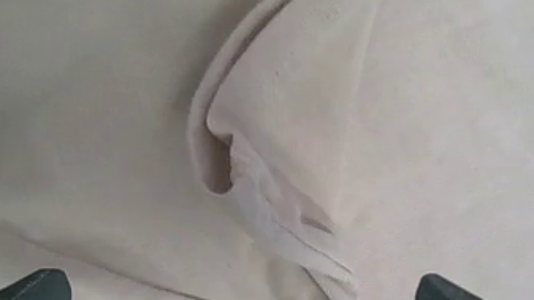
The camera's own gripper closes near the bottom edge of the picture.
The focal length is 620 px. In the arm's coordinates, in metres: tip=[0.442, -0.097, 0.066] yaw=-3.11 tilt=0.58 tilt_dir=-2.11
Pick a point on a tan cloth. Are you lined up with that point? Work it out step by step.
Tan cloth: at (465, 57)
Spot straight below the gripper: (185, 210)
Gap right in the image: about 0.093 m
Gap up in the image: about 0.043 m
Image right, in the arm's axes = (cos(yaw), sin(yaw)) = (cos(-3.11), sin(-3.11)) = (-1.000, -0.032)
Image up, in the arm's axes = (-sin(yaw), cos(yaw)) = (0.032, -1.000)
Move = gap right * image right + gap up * image up = 0.093 * (-1.000, -0.032) + 0.043 * (0.032, -1.000) = (-0.092, -0.046) m
Goal = tip + move = (0.442, -0.097) + (-0.092, -0.046) = (0.350, -0.143) m
Length of the move = sqrt((-0.092)^2 + (-0.046)^2) = 0.103 m
Lined up (within 0.02 m)? 0.103 >= 0.02, so no
